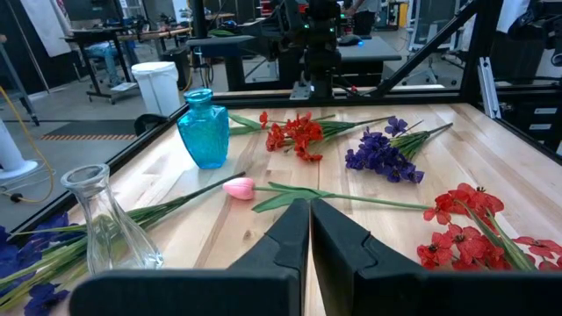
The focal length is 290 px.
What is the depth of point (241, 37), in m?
1.020
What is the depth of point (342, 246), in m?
0.068
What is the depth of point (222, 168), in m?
0.480
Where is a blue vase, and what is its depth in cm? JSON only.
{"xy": [204, 123], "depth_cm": 44.3}
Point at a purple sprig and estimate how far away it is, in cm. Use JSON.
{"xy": [378, 157], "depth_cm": 42.0}
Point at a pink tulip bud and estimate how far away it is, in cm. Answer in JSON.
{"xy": [239, 187], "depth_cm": 38.7}
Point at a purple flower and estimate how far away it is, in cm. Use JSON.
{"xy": [46, 298], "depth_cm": 25.9}
